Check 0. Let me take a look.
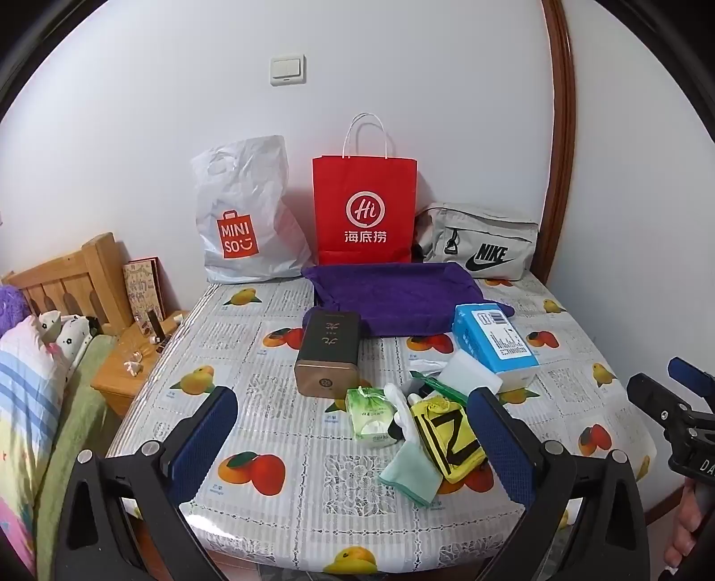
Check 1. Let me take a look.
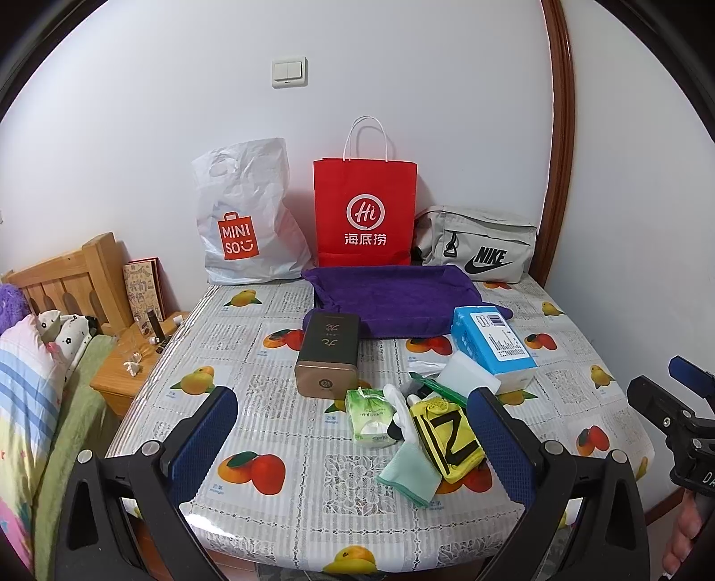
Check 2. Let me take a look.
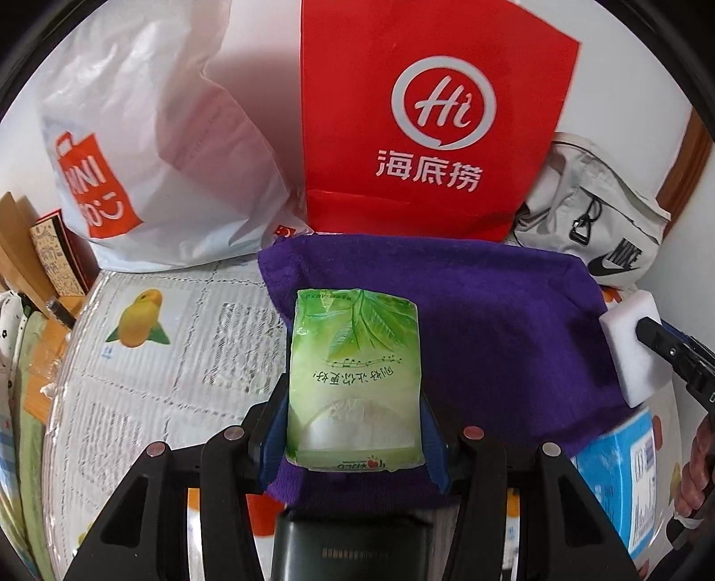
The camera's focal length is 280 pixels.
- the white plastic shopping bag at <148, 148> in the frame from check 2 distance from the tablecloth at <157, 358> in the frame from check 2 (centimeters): 16.7
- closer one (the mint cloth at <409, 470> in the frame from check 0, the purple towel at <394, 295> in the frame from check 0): mint cloth
